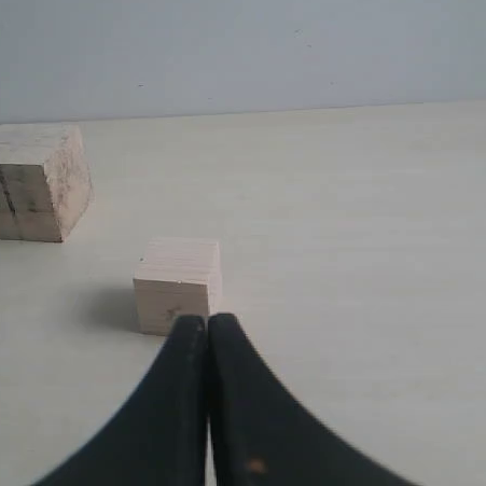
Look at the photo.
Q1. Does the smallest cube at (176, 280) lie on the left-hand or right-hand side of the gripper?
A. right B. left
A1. B.

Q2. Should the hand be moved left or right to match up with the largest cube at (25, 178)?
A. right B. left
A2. B.

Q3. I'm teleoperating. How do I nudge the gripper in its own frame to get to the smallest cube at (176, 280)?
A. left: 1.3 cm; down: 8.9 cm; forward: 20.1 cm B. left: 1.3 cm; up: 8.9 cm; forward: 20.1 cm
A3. A.

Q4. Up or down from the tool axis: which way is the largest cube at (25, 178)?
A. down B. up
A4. A.

